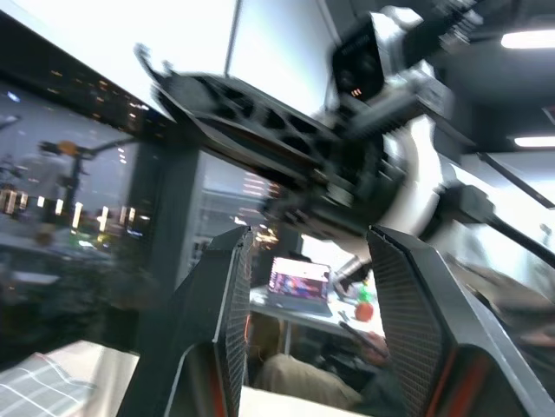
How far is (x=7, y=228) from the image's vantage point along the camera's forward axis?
903 millimetres

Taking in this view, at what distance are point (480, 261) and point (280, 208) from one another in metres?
0.11

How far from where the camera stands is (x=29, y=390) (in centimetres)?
45.5

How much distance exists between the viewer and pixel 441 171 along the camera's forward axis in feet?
0.49

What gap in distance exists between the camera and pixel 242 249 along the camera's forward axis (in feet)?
0.27

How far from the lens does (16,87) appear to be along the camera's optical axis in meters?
0.84

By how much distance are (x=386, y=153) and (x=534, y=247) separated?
0.10m

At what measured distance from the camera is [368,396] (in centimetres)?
83.2

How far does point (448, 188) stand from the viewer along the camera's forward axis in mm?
149

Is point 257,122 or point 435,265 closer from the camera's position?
point 435,265

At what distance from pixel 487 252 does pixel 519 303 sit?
2.45 inches

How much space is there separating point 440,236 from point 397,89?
0.216ft

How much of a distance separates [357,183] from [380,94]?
0.162 feet

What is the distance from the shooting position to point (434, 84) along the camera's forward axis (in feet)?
0.41

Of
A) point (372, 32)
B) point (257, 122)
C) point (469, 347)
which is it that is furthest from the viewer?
point (372, 32)

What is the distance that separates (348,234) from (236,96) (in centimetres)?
6.7

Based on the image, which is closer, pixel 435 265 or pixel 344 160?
pixel 435 265

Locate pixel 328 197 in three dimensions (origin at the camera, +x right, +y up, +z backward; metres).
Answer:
(0.018, 0.004, -0.122)

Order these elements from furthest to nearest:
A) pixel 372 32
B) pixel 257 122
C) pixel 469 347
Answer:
pixel 372 32 > pixel 257 122 > pixel 469 347

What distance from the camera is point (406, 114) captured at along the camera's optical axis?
0.414 ft

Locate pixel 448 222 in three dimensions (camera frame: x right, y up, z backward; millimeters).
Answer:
(76, -6, -149)

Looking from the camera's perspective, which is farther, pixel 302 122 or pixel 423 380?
pixel 302 122

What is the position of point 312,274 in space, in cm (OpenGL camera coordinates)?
(13.2, -23.9, -126.1)
